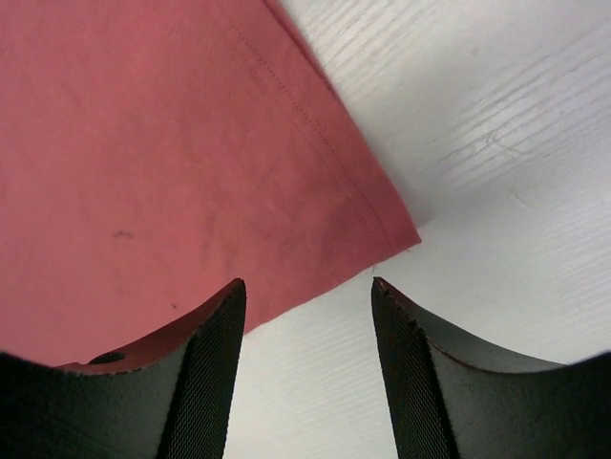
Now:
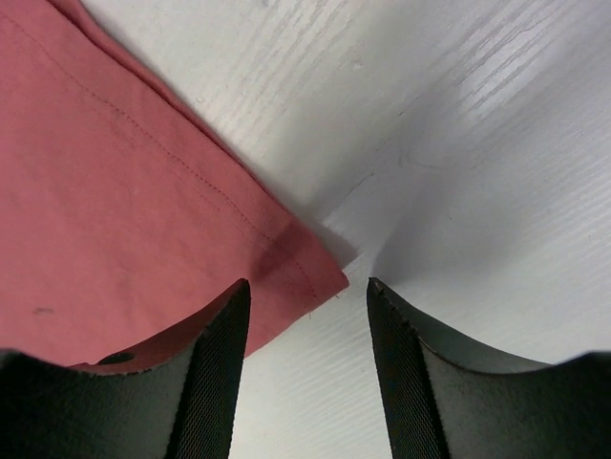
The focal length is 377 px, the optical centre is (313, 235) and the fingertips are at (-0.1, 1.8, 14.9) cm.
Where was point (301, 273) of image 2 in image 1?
[378, 226]
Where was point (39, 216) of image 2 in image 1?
[155, 143]
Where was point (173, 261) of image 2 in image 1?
[263, 202]
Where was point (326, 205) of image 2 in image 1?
[416, 170]
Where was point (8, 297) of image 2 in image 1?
[95, 217]
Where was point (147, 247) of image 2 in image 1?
[244, 185]
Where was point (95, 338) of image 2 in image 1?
[163, 267]
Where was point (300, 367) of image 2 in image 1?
[353, 320]
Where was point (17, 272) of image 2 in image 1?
[114, 193]
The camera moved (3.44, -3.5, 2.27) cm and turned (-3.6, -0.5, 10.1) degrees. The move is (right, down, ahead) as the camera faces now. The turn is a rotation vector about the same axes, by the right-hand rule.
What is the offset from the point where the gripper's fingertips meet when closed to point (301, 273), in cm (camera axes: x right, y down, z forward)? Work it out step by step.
In image 1: (378, 226)
Lens distortion: small
With the camera's turn undone = (378, 226) rotated by (3.6, 0.5, -10.1) degrees = (377, 191)
Shift in y = 191 - 273 = -82 px
Pixels from centre = 191 - 235 = -44 px
Depth = (focal length * move down - pixels from centre * move ahead) / shift = (377 * (-3.5) - (-44) * 2.27) / (-82) = (-1319.5 - (-99.88)) / (-82) = -1219.62 / (-82) = 14.9 cm
Right of the camera = (x - centre x) * depth / focal length = (301 - 313) * 14.9 / 377 = -0.5 cm
Down from the camera = (y - centre y) * depth / focal length = (273 - 235) * 14.9 / 377 = 1.5 cm
From the fingertips = (right, down, depth) - fingertips = (-0.5, 1.5, 14.9) - (-0.1, 1.8, 14.9) = (-0.4, -0.3, 0.0) cm
Would closing now pinch that exact spot? yes
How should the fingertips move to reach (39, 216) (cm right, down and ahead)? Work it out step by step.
In image 1: (155, 143)
Lens distortion: small
With the camera's turn undone = (155, 143) rotated by (3.6, 0.5, -10.1) degrees = (141, 147)
Shift in x = 141 - 39 = 102 px
Pixels from centre = 141 - 313 = -172 px
Depth = (focal length * move right - pixels from centre * move ahead) / shift = (377 * 3.44 - (-172) * 2.27) / 102 = (1296.88 - (-390.44)) / 102 = 1687.32 / 102 = 16.5 cm
Right of the camera = (x - centre x) * depth / focal length = (39 - 313) * 16.5 / 377 = -12.0 cm
Down from the camera = (y - centre y) * depth / focal length = (216 - 235) * 16.5 / 377 = -0.8 cm
From the fingertips = (right, down, depth) - fingertips = (-12.0, -0.8, 16.5) - (-0.1, 1.8, 14.9) = (-11.9, -2.6, 1.6) cm
Would closing now pinch that exact spot? no
